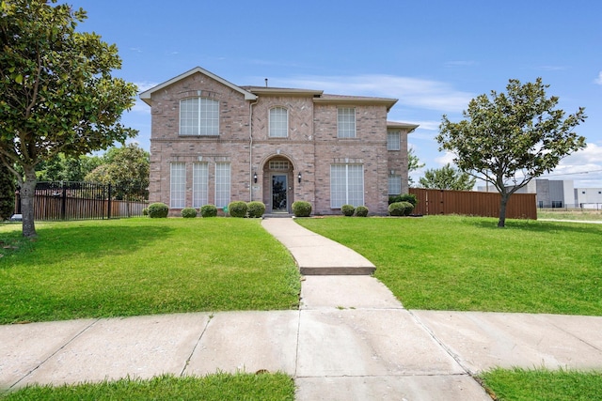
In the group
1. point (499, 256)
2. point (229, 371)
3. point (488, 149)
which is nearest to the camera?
point (229, 371)

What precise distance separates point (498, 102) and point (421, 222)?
248 inches

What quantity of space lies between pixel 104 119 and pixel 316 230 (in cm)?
783

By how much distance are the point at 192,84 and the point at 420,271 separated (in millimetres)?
17345

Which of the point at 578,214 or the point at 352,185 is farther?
the point at 578,214

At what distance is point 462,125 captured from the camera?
14938 mm

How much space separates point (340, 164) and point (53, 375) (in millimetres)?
18174

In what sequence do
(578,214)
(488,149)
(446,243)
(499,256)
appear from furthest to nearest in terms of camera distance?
(578,214)
(488,149)
(446,243)
(499,256)

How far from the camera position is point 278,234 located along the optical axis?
36.7ft

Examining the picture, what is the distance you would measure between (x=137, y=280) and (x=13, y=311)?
1.63 m

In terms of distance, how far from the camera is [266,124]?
64.2ft

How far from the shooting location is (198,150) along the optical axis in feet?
62.5

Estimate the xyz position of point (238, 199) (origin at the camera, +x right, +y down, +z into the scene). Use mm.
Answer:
(-3623, -54, 19062)

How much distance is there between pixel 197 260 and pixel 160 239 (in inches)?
111

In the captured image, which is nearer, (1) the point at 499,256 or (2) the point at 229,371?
(2) the point at 229,371

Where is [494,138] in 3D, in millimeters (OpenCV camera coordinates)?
(8375, -2690, 14258)

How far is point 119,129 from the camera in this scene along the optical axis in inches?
415

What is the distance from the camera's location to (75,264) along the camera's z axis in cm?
668

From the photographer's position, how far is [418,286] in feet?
18.6

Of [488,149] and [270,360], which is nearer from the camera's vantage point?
[270,360]

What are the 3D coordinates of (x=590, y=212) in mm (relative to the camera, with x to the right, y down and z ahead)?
(35817, 1514, 40750)

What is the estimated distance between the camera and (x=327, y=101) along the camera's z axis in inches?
782

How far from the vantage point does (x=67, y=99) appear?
8742mm
